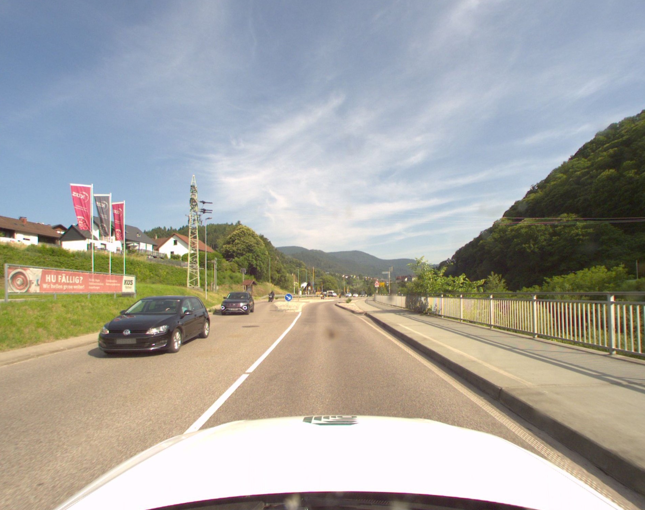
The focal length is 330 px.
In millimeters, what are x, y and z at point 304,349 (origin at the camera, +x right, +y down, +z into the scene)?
(-469, 2452, 8498)

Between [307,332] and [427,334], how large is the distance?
4.43 metres

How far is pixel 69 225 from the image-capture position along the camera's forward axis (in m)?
66.3

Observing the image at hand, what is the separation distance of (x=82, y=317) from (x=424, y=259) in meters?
16.6

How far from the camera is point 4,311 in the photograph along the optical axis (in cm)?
981

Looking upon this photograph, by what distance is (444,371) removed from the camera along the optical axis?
5998mm

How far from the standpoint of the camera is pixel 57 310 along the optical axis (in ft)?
38.7

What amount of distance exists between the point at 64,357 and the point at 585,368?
35.2ft

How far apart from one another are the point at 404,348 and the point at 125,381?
20.6 ft

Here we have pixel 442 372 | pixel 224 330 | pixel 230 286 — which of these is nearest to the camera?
pixel 442 372

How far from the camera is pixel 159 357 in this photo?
767 cm

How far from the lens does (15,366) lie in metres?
6.83

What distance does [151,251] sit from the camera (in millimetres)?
78344

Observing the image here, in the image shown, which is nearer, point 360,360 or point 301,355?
point 360,360

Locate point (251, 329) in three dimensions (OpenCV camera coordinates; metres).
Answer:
(-2.88, 3.02, 13.36)

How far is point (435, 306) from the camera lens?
55.7ft

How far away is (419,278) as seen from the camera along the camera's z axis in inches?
774

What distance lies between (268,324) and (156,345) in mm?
7144

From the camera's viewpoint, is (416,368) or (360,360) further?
(360,360)

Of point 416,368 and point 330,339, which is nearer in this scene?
point 416,368

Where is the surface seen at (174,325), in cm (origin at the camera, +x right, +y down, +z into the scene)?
(-389, 183, 863)

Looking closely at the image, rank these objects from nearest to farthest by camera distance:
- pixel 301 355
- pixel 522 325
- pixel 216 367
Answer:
pixel 216 367
pixel 301 355
pixel 522 325

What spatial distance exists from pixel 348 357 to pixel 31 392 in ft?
18.7
